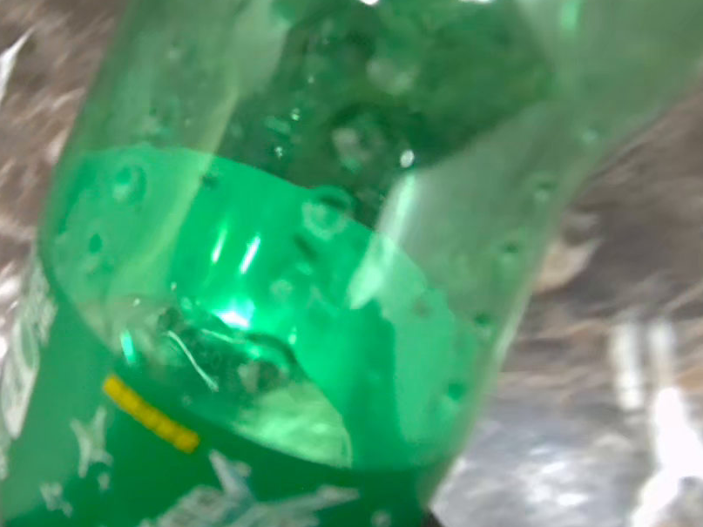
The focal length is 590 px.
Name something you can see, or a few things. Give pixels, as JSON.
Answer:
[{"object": "green bottle", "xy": [357, 94]}]

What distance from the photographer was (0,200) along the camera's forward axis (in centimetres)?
11.4

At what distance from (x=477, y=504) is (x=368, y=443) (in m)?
0.08

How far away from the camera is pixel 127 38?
103 millimetres

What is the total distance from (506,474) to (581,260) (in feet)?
0.14

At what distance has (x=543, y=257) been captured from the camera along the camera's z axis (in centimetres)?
11.9

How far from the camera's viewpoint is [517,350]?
0.408 feet

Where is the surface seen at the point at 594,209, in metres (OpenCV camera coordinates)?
(0.040, -0.010, 0.117)

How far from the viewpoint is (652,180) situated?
115 mm

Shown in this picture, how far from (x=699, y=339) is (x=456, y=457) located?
0.05 metres

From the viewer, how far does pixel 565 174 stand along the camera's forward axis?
113 millimetres

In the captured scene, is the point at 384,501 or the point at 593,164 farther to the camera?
the point at 593,164

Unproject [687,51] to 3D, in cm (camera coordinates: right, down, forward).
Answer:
(5.2, -3.3, 10.8)

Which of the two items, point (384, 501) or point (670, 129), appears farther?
point (670, 129)

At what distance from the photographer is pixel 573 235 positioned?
0.387ft

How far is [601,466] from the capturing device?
0.431ft

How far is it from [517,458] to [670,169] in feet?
0.19
